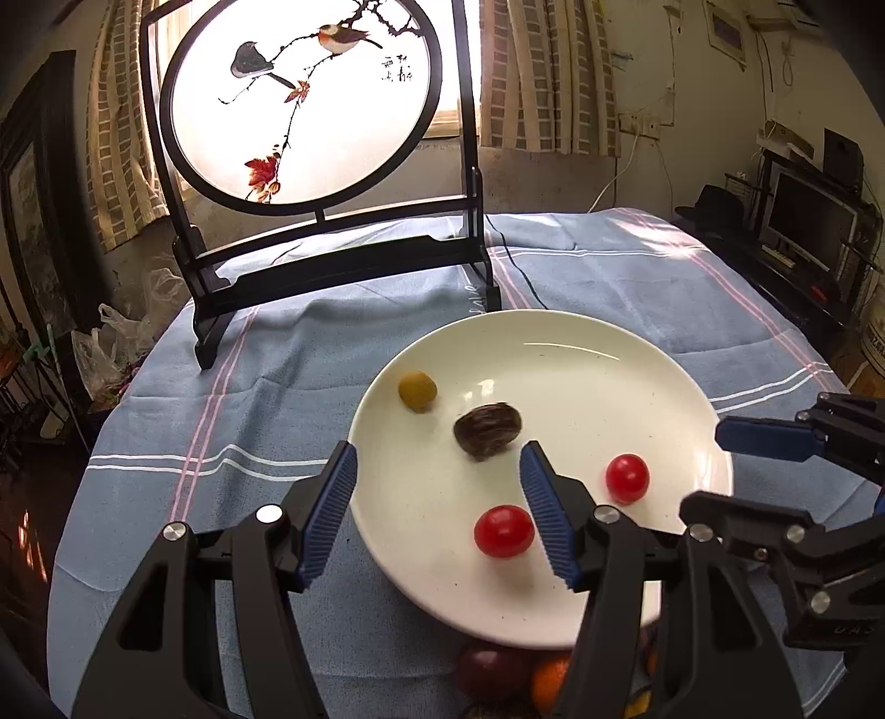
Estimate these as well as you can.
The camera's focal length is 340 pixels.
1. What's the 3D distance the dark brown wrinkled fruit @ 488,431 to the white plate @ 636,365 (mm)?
approx 149 millimetres
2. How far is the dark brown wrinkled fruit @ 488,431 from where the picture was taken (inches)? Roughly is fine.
Close to 8 inches.
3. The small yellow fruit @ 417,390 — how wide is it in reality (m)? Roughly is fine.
Roughly 0.03 metres.
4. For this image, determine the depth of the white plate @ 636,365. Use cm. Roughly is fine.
I'd say 25 centimetres.
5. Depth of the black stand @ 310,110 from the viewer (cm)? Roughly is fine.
The depth is 25 centimetres.
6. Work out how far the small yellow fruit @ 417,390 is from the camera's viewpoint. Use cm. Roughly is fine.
The camera is 24 centimetres from the small yellow fruit @ 417,390.
